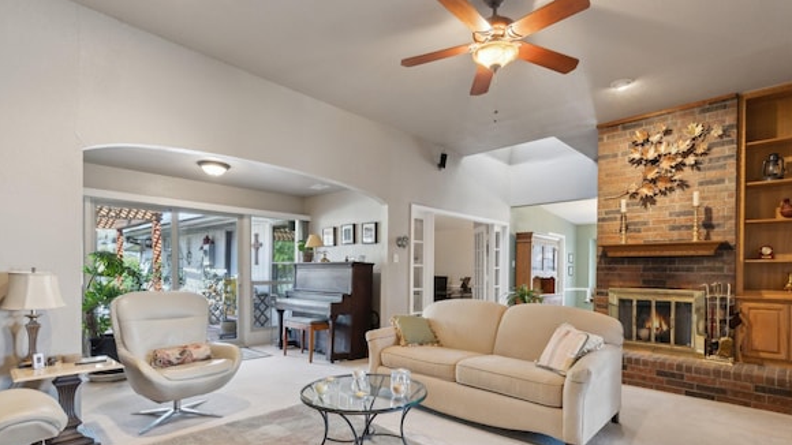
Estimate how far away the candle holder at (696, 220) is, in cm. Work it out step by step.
Edge pixels: (695, 206), (696, 240)
Physical size: about 36.6 cm
Size in pixels = sqrt((696 - 695)^2 + (240 - 206)^2) = 34 px
Focal length: about 410 px
Depth = focal length * physical size / size in pixels = 410 * 36.6 / 34 = 441.4 cm
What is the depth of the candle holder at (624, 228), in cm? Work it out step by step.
Edge pixels: (624, 213), (623, 243)
Physical size: about 35.6 cm
Size in pixels = sqrt((624 - 623)^2 + (243 - 213)^2) = 30 px
Depth = focal length * physical size / size in pixels = 410 * 35.6 / 30 = 486.5 cm
